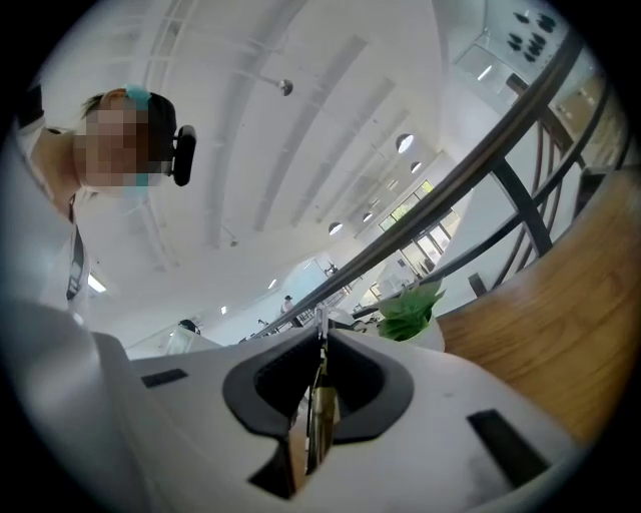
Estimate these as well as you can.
**Find which of the spot at (249, 138) and the spot at (214, 240) lies farther from the camera. Answer in a sentence.**
The spot at (214, 240) is farther.

**What distance separates the spot at (201, 260) from the camera? Answer in a sentence.**
I'd say 3.64 meters.

**How far back from the lens is the spot at (326, 190)? Tell me briefly.**
Close to 4.93 meters.

